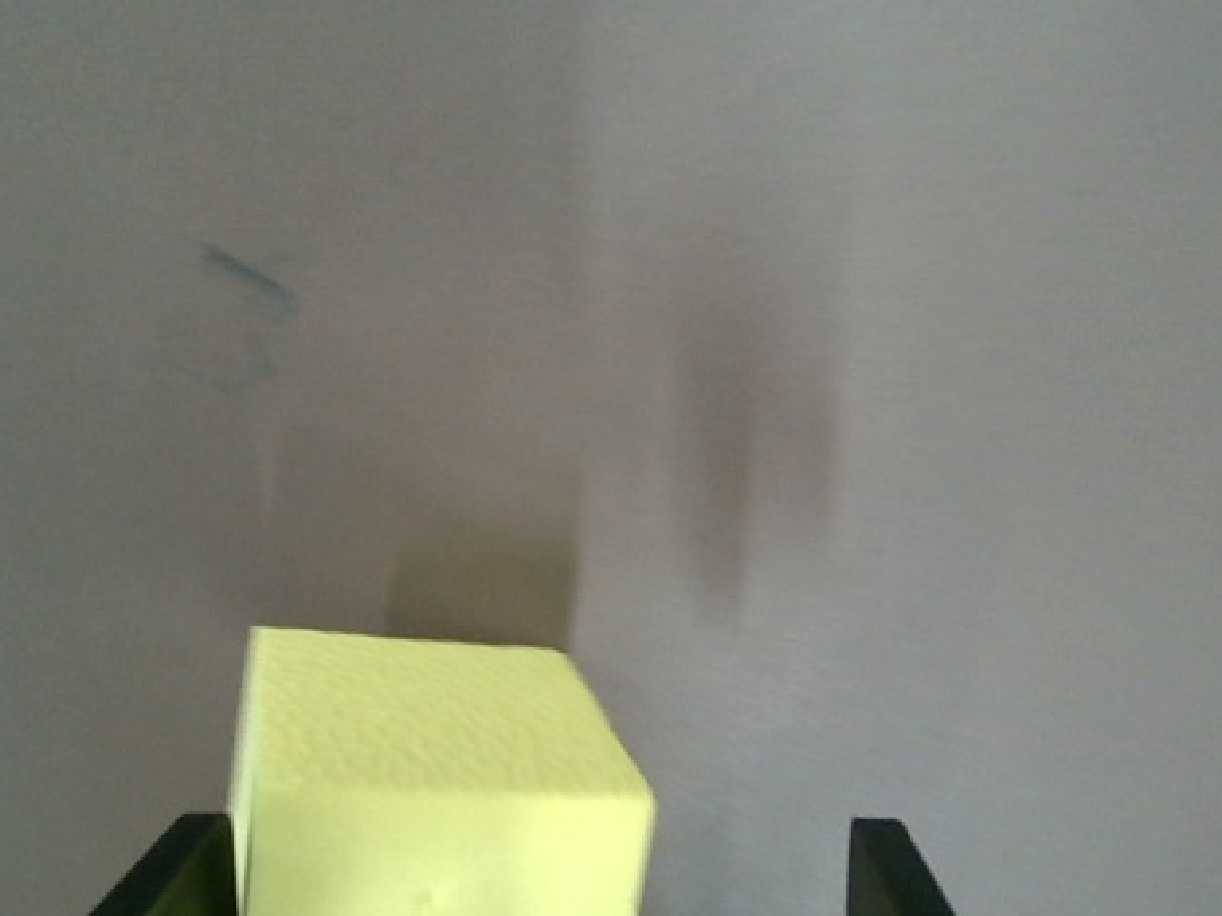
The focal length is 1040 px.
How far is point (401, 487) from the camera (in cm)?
20.3
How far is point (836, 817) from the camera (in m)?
0.214
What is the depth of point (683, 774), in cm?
21.3
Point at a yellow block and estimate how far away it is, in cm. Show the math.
Position in the image: (441, 807)
Endpoints: (241, 870), (637, 905)
Apparent size = sqrt((637 - 241)**2 + (905 - 870)**2) = 398 px
Physical size ~ 5.6 cm
Distance from the camera = focal length * physical size / apparent size = 1040 * 5.6 / 398 = 14.6 cm
